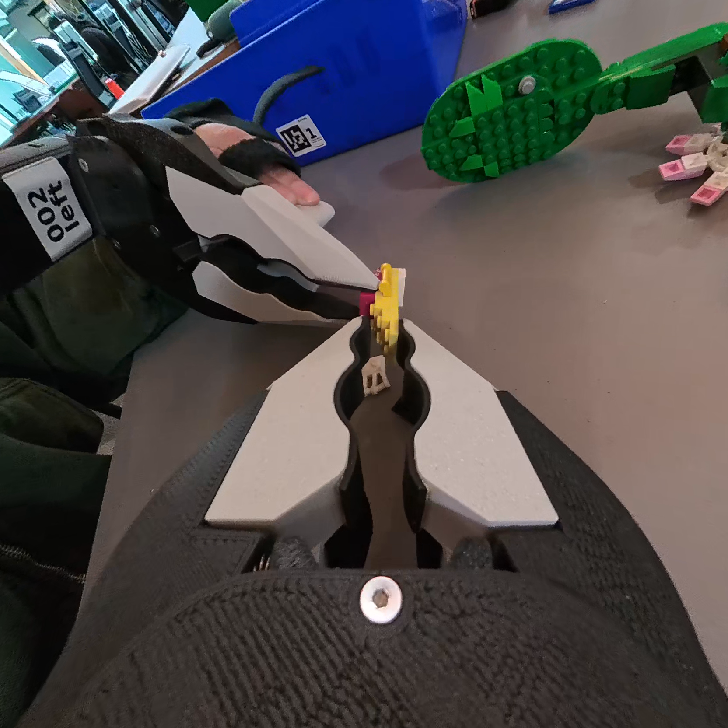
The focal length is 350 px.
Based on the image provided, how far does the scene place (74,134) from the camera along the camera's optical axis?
0.17 meters

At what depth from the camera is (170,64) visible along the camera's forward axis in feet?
1.75

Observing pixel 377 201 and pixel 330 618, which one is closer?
pixel 330 618

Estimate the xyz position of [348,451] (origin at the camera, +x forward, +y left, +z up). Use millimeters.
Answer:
(79, 3, -19)

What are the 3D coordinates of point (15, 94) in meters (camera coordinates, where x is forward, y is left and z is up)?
(4.186, 3.956, 3.085)

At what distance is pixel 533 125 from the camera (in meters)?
0.18

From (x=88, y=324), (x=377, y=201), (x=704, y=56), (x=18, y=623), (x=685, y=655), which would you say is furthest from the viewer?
(x=88, y=324)

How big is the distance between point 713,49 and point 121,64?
540.2cm

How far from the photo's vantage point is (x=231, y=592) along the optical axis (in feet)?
0.17

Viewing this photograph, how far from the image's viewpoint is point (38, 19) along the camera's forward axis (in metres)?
4.46

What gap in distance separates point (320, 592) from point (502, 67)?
225mm

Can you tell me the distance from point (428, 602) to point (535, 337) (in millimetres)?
136

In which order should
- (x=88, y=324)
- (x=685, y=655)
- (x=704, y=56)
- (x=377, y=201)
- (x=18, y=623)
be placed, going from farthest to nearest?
1. (x=88, y=324)
2. (x=377, y=201)
3. (x=18, y=623)
4. (x=704, y=56)
5. (x=685, y=655)

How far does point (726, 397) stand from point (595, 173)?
0.453 feet

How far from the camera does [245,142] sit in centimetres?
16.1

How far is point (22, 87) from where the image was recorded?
4173 mm

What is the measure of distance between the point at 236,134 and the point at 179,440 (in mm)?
186

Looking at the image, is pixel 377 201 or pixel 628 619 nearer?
pixel 628 619

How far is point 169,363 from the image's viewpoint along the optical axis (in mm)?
295

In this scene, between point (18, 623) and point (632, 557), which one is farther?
point (18, 623)

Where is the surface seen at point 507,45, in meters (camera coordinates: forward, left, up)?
(0.295, -0.126, 0.280)

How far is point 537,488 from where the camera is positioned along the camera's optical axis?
0.07 m

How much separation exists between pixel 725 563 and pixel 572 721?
4.00 inches
